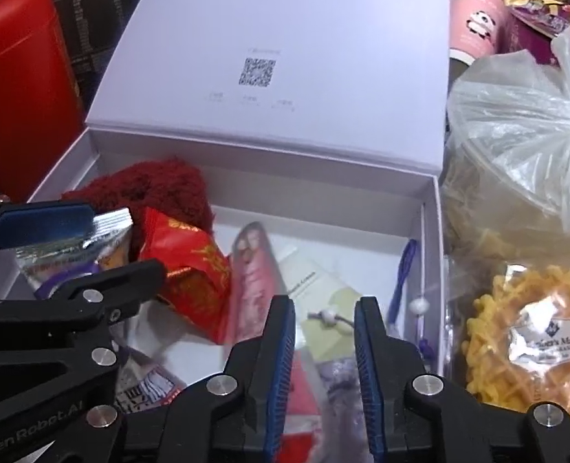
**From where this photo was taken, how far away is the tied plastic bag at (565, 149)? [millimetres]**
155 mm

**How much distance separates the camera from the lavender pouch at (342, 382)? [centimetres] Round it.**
14 cm

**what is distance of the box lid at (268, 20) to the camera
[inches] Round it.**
9 in

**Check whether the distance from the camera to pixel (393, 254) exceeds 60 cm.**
No

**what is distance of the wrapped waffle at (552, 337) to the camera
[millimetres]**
148 mm

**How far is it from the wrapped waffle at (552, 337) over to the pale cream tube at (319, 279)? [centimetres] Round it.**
12 cm

